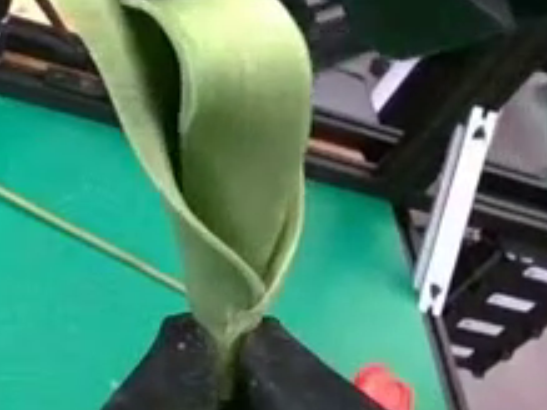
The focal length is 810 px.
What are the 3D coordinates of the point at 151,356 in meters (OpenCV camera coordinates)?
(-0.014, 0.017, 0.089)

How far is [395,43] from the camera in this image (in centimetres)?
15.3

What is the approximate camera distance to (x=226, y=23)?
0.279ft

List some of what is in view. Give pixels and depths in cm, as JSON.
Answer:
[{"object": "green stem", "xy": [198, 166], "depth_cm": 9.2}]

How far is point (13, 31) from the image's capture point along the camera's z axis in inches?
22.66

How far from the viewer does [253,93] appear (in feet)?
0.29

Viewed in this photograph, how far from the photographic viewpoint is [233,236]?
3.84 inches

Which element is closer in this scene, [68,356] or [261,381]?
[261,381]

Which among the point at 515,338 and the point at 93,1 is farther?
the point at 515,338

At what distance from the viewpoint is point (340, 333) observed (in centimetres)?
56.4

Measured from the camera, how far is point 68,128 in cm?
56.7

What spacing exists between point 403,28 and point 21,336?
1.155 feet

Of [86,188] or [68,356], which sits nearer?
[68,356]

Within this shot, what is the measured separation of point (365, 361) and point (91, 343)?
0.635 feet

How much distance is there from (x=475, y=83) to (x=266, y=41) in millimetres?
536

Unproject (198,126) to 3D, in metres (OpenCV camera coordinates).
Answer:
(-0.008, -0.009, 0.089)

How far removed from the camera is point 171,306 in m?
0.51

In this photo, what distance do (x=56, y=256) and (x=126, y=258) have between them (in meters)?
0.05
